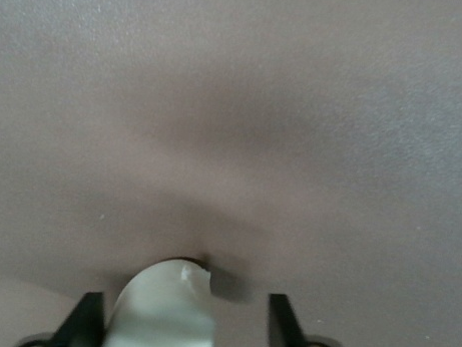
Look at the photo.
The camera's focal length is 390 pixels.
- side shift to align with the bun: left 0.006 m
